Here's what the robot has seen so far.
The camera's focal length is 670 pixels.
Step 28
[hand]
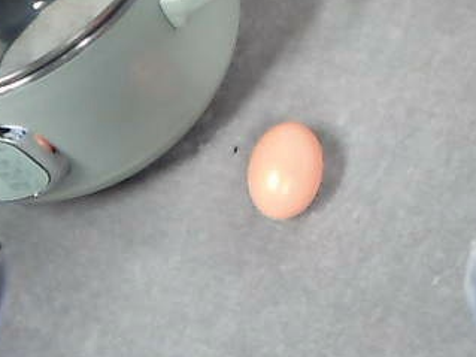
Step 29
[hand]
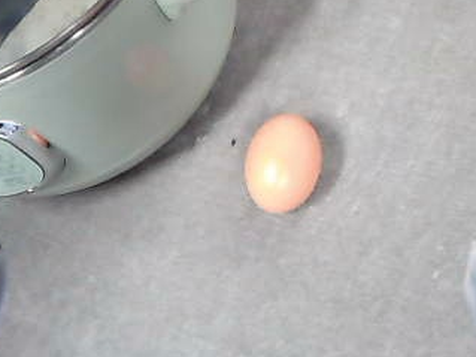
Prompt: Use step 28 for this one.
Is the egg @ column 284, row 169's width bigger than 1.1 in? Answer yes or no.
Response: yes

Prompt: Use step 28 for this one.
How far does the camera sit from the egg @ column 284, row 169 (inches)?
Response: around 14.8 in

